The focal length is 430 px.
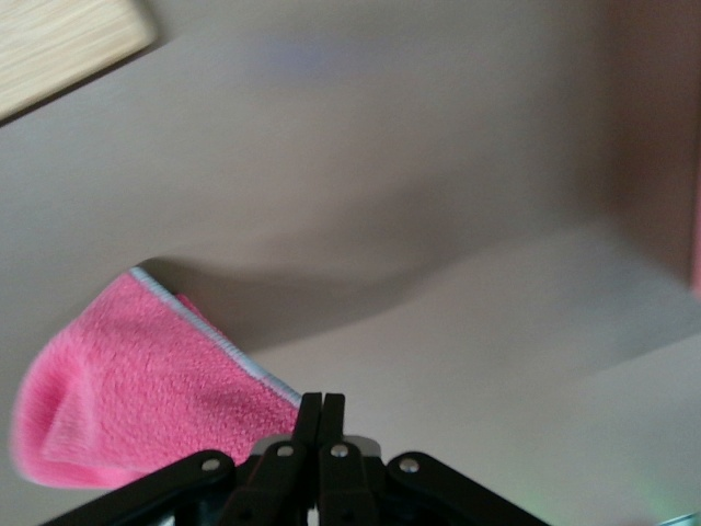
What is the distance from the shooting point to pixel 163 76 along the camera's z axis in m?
0.187

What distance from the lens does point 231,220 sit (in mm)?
224

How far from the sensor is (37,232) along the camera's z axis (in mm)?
212

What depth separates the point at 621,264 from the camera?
28.0 cm

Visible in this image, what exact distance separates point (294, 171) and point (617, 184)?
0.623ft

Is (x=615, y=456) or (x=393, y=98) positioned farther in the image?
(x=615, y=456)

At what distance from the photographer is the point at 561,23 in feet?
0.660

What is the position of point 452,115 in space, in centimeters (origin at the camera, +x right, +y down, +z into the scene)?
(5.1, -7.6, 21.5)

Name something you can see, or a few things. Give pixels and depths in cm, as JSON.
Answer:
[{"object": "cloth", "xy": [144, 388], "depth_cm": 20.6}]

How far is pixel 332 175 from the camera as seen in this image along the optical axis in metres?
0.221

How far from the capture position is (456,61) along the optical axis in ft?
0.665

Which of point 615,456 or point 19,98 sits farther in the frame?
point 615,456

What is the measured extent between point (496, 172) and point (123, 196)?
0.196 m

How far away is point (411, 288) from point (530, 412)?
169 mm

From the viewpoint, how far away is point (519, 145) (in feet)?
0.749

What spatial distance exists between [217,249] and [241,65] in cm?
9.4

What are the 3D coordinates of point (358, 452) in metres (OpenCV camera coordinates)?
(0.002, 0.052, 0.118)

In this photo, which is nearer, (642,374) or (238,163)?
(238,163)
